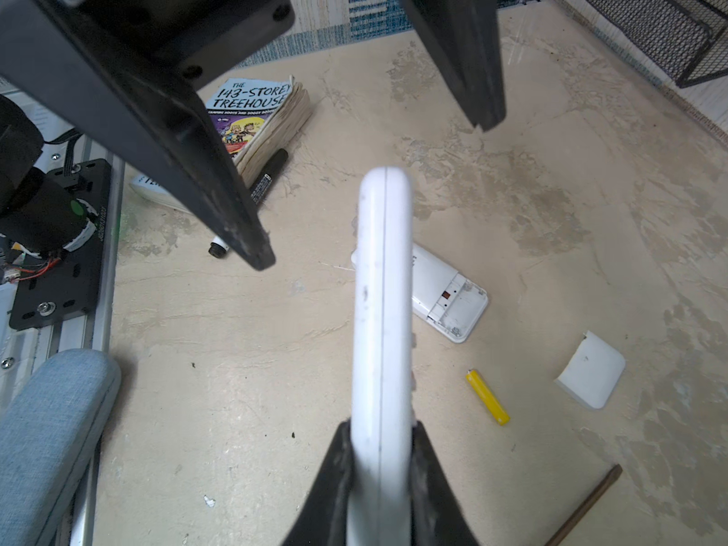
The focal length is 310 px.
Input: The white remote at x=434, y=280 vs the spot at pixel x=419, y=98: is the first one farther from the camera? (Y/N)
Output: N
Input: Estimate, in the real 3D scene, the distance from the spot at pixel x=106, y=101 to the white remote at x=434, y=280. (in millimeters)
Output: 246 mm
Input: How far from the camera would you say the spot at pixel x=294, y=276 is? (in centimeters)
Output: 31.4 cm
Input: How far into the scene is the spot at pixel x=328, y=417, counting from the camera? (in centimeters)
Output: 25.4 cm
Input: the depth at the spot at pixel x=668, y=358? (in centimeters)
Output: 25.1 cm
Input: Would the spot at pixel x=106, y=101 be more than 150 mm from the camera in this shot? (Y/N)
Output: N
